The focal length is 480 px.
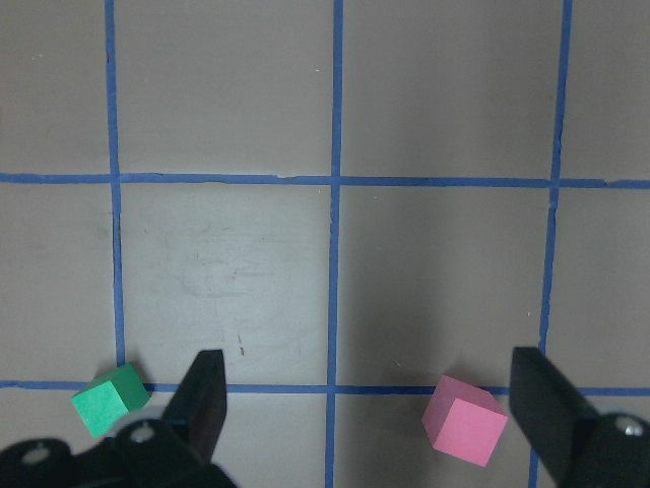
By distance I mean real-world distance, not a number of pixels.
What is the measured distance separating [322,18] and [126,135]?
240 millimetres

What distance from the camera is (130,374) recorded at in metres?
0.522

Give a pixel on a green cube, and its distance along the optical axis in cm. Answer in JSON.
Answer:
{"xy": [110, 400], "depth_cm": 48.4}

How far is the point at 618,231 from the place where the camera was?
1.712 feet

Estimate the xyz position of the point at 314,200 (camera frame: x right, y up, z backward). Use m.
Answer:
(-0.020, 0.045, -0.515)

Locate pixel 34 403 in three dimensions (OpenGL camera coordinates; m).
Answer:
(-0.341, -0.183, -0.539)

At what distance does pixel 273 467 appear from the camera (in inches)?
21.69

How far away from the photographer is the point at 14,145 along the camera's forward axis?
50.5 cm

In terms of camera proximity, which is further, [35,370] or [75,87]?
[35,370]

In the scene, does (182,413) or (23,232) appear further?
(23,232)

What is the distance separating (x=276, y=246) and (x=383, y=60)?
0.227 meters

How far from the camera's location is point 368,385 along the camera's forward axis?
0.540 m

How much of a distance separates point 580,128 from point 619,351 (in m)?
0.255

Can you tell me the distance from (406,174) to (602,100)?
22.2 centimetres

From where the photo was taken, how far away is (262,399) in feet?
1.775

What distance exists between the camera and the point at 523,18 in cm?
49.4

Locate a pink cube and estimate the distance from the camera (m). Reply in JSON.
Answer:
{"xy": [464, 419], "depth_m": 0.480}

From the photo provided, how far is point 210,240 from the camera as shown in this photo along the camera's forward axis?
20.43 inches

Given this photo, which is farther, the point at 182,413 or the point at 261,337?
the point at 261,337
